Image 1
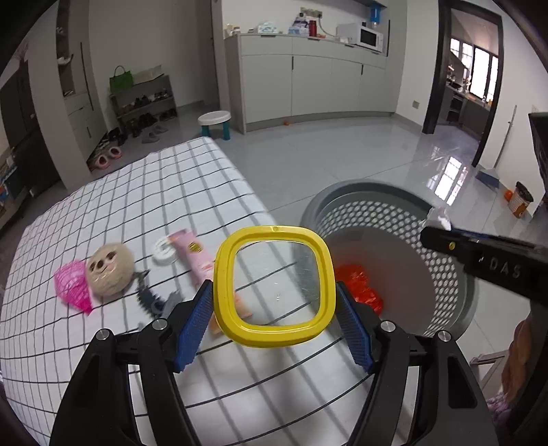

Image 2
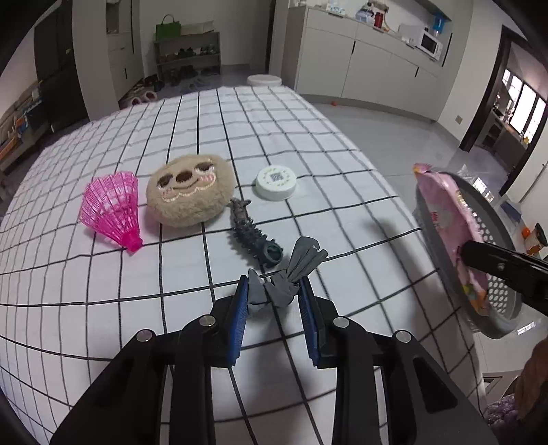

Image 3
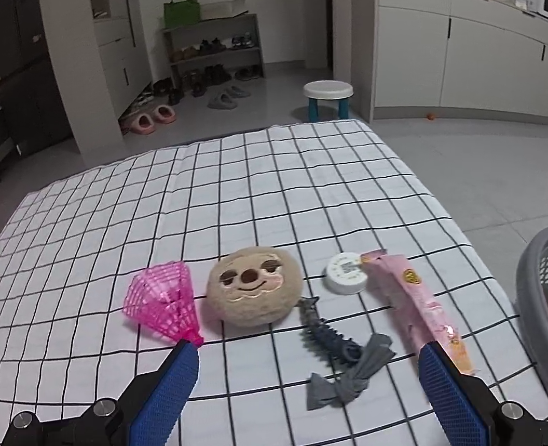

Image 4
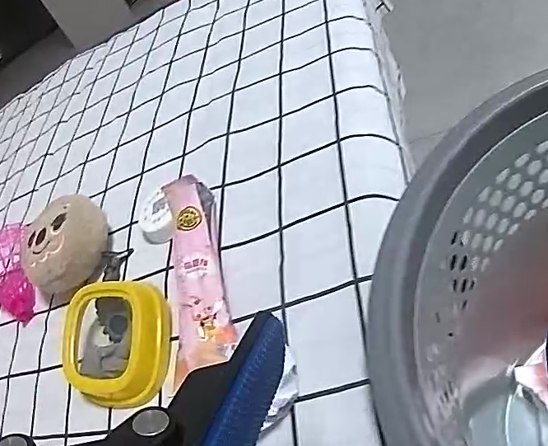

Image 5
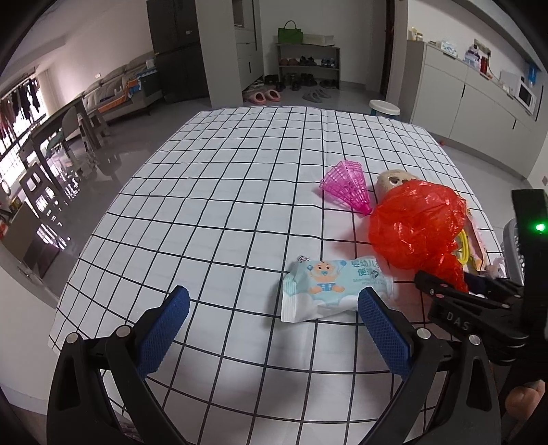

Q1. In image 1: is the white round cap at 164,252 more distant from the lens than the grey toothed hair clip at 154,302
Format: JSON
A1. {"value": true}

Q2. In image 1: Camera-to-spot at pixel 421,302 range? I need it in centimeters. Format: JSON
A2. {"value_cm": 29.1}

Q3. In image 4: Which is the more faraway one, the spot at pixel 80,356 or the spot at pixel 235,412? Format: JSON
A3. {"value": "spot at pixel 80,356"}

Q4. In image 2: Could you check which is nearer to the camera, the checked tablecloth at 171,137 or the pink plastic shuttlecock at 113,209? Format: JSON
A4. {"value": "pink plastic shuttlecock"}

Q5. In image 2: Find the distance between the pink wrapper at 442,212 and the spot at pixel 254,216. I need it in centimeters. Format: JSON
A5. {"value_cm": 15.7}

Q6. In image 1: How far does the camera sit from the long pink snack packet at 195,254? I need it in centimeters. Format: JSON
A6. {"value_cm": 20.4}

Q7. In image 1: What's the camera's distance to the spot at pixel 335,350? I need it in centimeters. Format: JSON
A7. {"value_cm": 16.0}

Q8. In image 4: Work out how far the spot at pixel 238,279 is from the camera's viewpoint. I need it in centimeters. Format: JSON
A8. {"value_cm": 26.4}

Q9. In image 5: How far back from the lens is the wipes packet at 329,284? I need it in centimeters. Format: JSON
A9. {"value_cm": 16.3}

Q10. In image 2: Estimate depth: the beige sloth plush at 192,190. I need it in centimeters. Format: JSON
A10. {"value_cm": 14.1}

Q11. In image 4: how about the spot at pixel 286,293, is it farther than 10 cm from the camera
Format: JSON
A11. {"value": true}

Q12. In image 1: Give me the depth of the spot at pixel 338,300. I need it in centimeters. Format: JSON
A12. {"value_cm": 10.3}

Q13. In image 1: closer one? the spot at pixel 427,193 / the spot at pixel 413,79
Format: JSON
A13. {"value": "spot at pixel 427,193"}

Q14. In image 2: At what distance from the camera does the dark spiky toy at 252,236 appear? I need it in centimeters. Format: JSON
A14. {"value_cm": 15.2}

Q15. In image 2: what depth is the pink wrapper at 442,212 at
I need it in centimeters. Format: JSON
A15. {"value_cm": 12.3}

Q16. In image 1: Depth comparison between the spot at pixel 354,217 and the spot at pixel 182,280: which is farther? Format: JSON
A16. {"value": "spot at pixel 354,217"}

